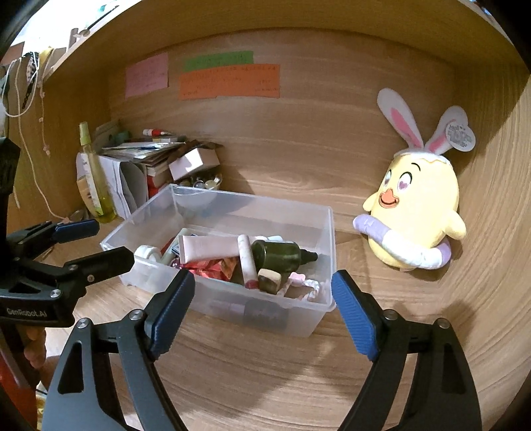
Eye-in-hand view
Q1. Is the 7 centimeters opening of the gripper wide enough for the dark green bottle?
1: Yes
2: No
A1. 1

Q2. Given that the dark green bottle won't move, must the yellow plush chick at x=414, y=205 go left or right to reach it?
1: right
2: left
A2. 2

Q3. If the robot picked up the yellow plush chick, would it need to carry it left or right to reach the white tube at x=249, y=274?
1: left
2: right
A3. 1

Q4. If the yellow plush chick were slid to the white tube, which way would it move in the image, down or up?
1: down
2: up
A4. 1

